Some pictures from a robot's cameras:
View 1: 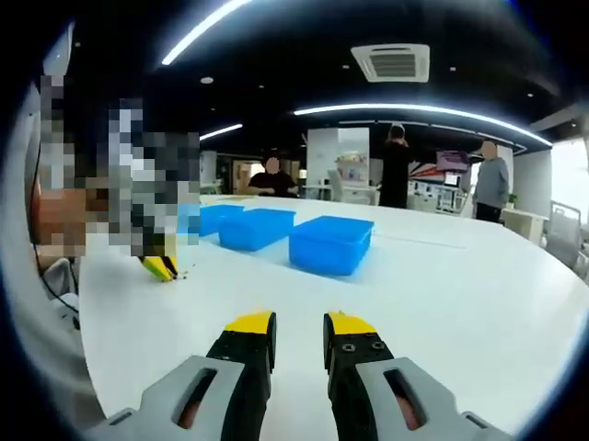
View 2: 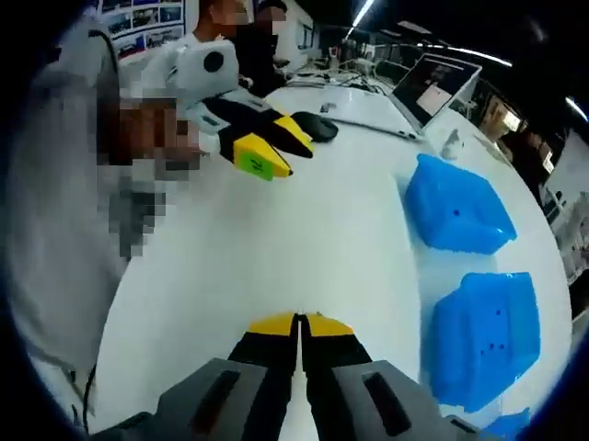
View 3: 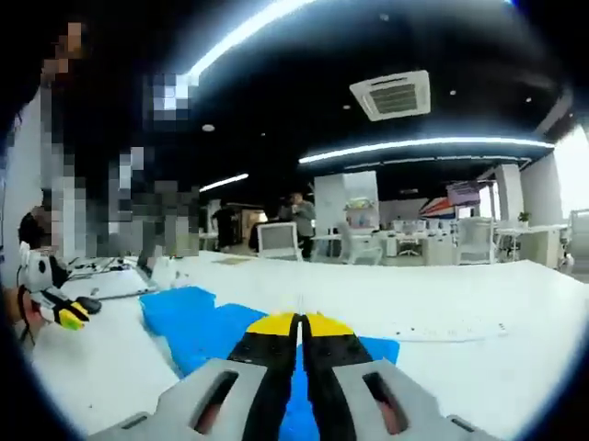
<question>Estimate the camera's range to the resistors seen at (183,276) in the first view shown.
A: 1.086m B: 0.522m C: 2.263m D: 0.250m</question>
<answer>D</answer>
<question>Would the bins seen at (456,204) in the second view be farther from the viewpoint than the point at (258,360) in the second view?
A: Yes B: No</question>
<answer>A</answer>
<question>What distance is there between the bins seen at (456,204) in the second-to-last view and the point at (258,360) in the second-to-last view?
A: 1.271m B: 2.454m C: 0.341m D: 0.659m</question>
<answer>C</answer>
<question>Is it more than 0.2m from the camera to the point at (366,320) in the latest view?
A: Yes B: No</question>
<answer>A</answer>
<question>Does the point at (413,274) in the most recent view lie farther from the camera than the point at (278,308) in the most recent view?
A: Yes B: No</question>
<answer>A</answer>
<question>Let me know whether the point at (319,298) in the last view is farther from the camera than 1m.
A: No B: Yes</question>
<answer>A</answer>
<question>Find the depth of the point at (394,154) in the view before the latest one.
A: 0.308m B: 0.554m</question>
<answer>A</answer>
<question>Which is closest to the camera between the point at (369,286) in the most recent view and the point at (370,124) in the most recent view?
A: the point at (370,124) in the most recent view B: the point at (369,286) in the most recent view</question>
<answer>B</answer>
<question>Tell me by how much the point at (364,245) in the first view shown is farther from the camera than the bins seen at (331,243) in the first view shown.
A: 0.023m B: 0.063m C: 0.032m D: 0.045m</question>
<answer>D</answer>
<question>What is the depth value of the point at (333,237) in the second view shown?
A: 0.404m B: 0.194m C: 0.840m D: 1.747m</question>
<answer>B</answer>
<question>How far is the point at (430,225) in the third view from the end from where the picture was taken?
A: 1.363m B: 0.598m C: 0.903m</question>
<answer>B</answer>
